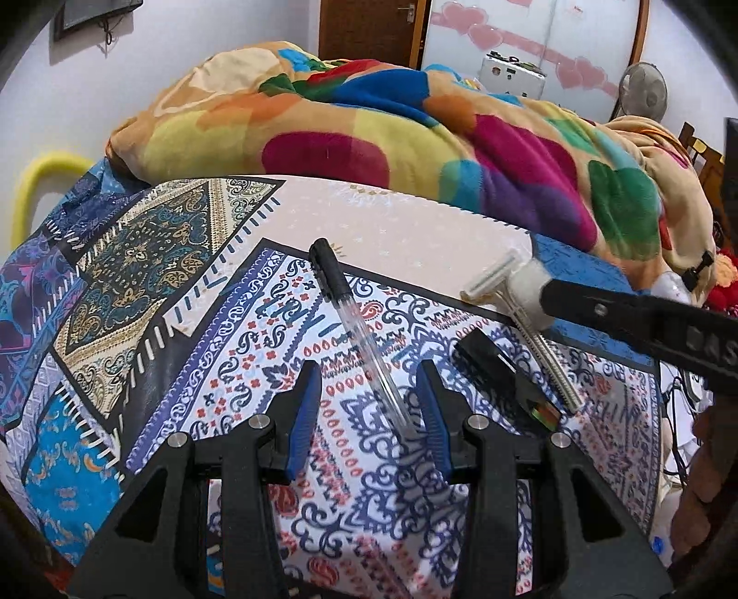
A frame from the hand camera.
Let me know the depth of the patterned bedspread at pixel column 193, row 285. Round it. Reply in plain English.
The patterned bedspread at pixel column 193, row 285 sits about 6 inches away.
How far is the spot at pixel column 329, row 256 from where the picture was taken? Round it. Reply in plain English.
It's roughly 7 inches from the lens.
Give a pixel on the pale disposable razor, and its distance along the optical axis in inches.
column 521, row 318, 6 inches
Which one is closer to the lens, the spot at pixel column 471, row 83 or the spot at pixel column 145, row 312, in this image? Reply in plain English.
The spot at pixel column 145, row 312, it seems.
